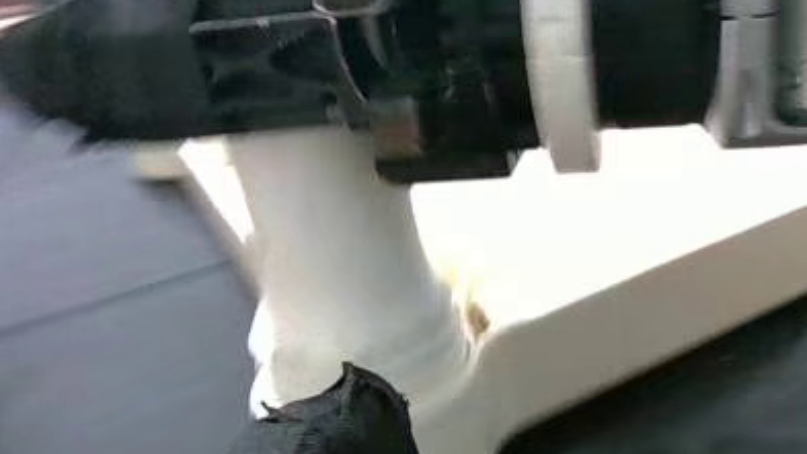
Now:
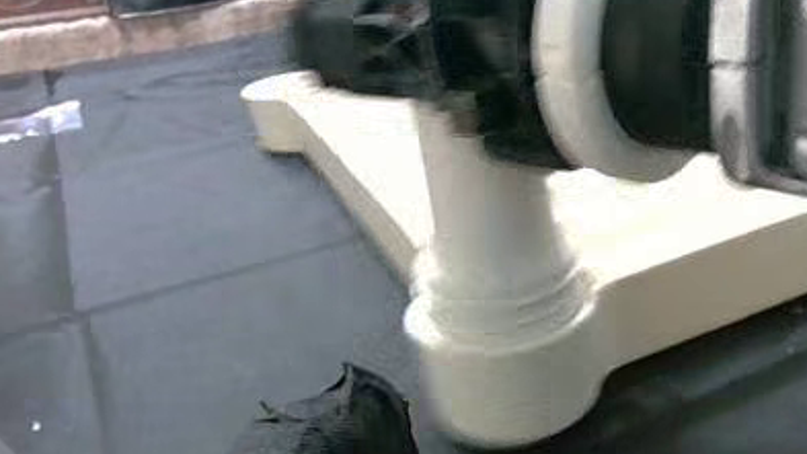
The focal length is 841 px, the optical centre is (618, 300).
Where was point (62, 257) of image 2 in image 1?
out of view
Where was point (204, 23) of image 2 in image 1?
hidden
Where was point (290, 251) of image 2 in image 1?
[206, 269]
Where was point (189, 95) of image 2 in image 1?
hidden
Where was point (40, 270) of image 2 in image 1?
out of view
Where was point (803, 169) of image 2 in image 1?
moved
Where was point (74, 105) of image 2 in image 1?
out of view
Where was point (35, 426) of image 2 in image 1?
out of view
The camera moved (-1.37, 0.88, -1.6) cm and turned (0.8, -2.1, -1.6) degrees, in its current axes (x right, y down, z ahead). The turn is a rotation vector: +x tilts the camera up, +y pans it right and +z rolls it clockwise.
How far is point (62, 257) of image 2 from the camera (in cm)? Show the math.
Match in image 1: out of view, so can't triangulate
Depth: about 39.1 cm
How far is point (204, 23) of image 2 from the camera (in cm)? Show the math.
Match in image 1: hidden, so can't triangulate
Depth: about 106.7 cm
